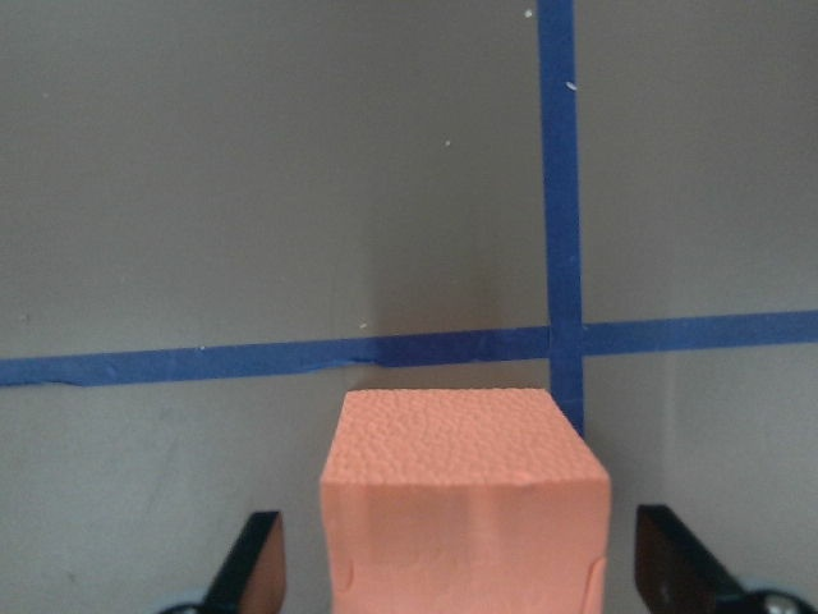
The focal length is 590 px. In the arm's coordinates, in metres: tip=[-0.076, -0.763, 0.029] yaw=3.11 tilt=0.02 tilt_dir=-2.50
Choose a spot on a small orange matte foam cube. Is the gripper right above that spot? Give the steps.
Small orange matte foam cube: pixel (467, 498)
Spot straight below the gripper: (455, 522)
Offset right in the picture ≈ 0.000 m
Offset up in the picture ≈ 0.022 m
Picture right, in the arm's axes = (cos(yaw), sin(yaw)) = (cos(3.11), sin(3.11)) = (-1.000, 0.032)
Picture up, in the arm's axes = (-sin(yaw), cos(yaw)) = (-0.032, -1.000)
Move = offset right × picture right + offset up × picture up = 0.000 × (-1.000, 0.032) + 0.022 × (-0.032, -1.000) = (-0.001, -0.022) m
Goal = tip + move = (-0.076, -0.763) + (-0.001, -0.022) = (-0.077, -0.785) m
Distance to move = √((-0.001)² + (-0.022)²) = 0.022 m
Lined up (within 0.02 m)? 0.022 ≥ 0.02, so no
